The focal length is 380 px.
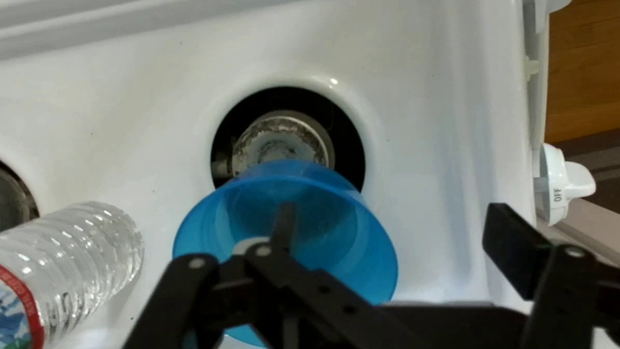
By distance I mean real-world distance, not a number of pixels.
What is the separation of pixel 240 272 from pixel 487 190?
0.175 m

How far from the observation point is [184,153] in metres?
0.257

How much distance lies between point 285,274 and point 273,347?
0.025 metres

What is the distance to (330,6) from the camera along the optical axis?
0.229 metres

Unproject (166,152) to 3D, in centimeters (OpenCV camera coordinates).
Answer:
(-9.6, -1.5, 25.7)

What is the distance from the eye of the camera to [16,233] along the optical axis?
0.643 ft

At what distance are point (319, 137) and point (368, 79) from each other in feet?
0.152

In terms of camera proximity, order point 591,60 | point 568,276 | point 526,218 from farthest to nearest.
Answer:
point 591,60 → point 526,218 → point 568,276

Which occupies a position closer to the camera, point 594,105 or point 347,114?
point 347,114

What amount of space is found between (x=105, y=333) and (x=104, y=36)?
0.210m

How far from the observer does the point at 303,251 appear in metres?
0.249

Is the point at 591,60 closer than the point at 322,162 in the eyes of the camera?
No

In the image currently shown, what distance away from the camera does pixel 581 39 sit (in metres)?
1.078

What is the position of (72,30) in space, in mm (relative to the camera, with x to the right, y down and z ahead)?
(-145, -88, 237)

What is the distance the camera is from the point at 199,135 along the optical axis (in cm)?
25.3

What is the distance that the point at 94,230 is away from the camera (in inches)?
9.09

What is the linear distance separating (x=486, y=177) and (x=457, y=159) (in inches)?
0.78

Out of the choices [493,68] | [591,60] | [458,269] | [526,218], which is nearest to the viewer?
[493,68]

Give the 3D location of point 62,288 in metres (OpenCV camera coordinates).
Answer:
(-0.122, 0.057, 0.190)

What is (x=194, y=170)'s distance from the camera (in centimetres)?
25.8

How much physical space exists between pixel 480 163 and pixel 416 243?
0.219 feet

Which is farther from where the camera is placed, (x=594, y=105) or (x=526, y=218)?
(x=594, y=105)

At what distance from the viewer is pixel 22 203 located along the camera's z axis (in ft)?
0.919
